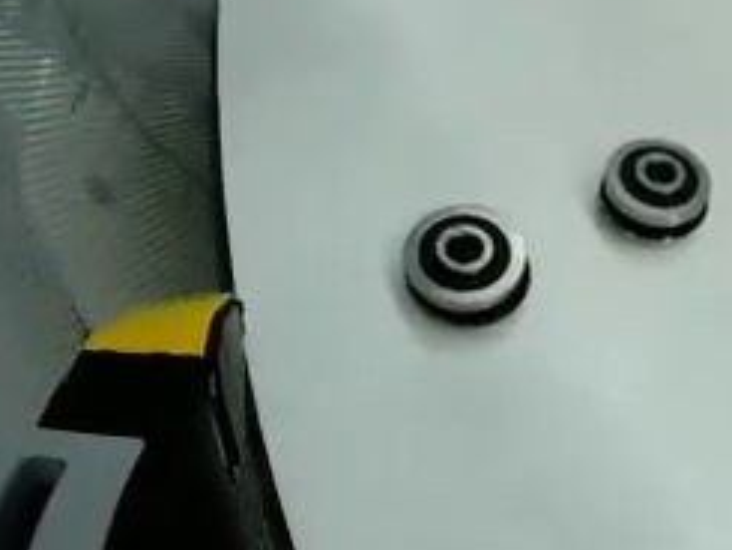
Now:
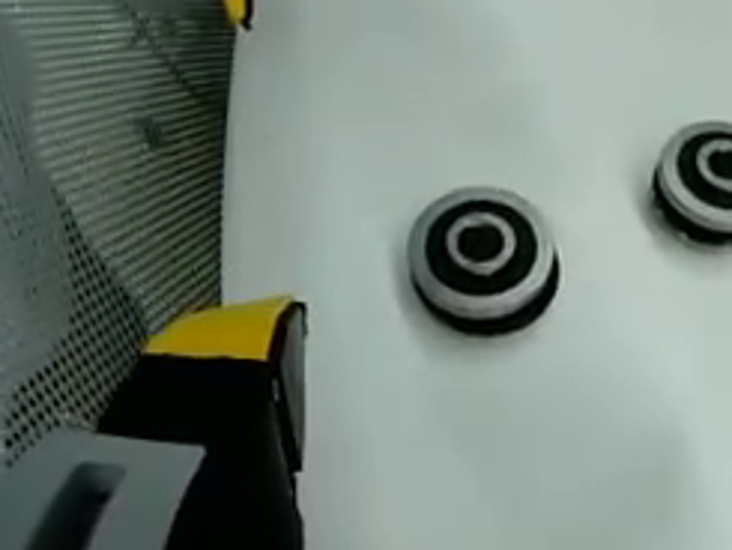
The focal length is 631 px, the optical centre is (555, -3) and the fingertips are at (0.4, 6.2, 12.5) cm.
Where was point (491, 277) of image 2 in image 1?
[476, 275]
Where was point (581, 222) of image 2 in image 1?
[540, 229]
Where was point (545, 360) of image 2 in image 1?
[523, 344]
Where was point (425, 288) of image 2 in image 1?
[418, 287]
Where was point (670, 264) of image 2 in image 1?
[619, 258]
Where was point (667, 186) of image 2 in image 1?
[613, 194]
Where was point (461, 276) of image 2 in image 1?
[450, 276]
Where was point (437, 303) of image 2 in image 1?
[429, 299]
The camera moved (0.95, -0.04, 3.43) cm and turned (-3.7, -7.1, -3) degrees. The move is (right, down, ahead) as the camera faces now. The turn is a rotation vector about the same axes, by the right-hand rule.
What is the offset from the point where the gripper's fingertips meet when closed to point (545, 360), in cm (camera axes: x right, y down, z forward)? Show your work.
In image 1: (523, 344)
Lens distortion: large, but it has little effect on this depth
Without the rotation = (523, 344) rotated by (3.7, 7.1, 3) degrees = (585, 293)
Parallax in y = 293 - 360 = -67 px
Pixels from centre = 293 - (-3) = 296 px
Depth = (focal length · move down - pixels from centre · move ahead) / parallax = (631 · (-0.04) - 296 · 3.43) / (-67) = (-25.24 - 1015.28) / (-67) = -1040.52 / (-67) = 15.5 cm
Right of the camera ≈ -0.3 cm
Down from the camera ≈ 10.1 cm
Offset = (right, down, depth) - fingertips = (-0.3, 10.1, 15.5) - (0.4, 6.2, 12.5) = (-0.7, 3.9, 3.0) cm
Between the fingers? no
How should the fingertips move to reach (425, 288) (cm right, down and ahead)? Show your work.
In image 1: (418, 287)
Lens distortion: too large to triangulate
Depth ≈ 15.6 cm
Right of the camera ≈ -3.5 cm
Down from the camera ≈ 7.9 cm
Offset = (right, down, depth) - fingertips = (-3.5, 7.9, 15.6) - (0.4, 6.2, 12.5) = (-3.9, 1.7, 3.1) cm
Between the fingers? no
